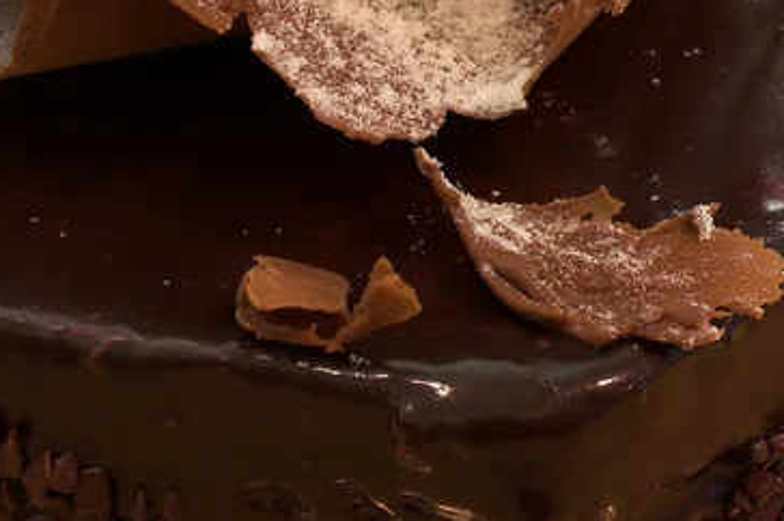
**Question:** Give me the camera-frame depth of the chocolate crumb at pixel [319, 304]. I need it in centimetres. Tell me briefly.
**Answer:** 25.0 cm from the camera.

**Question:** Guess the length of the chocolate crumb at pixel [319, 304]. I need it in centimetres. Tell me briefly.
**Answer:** I'd put the chocolate crumb at pixel [319, 304] at 1.5 cm.

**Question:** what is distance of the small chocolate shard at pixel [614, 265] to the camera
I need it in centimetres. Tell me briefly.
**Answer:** The depth is 25.6 cm.

